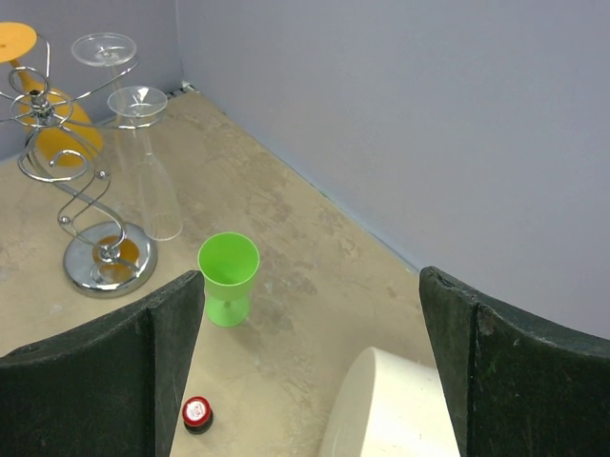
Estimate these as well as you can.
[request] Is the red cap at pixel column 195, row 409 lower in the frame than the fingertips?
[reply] Yes.
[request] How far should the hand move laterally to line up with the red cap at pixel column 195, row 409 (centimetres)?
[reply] Something like 14.8 centimetres left.
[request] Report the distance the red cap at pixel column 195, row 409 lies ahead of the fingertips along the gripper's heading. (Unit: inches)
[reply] That'd be 1.6 inches.
